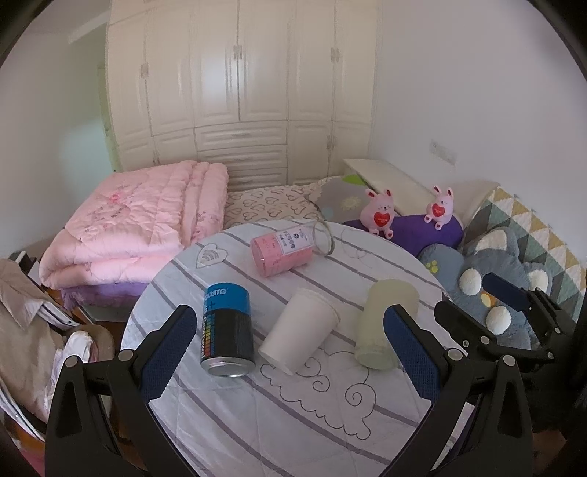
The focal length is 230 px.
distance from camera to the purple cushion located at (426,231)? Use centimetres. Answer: 74cm
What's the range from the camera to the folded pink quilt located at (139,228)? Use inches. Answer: 30in
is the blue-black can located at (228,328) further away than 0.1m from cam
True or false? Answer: true
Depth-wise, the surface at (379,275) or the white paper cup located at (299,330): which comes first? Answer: the white paper cup located at (299,330)
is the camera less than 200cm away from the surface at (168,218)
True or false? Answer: true
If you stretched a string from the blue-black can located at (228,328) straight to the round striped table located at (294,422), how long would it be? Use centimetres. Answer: 13cm
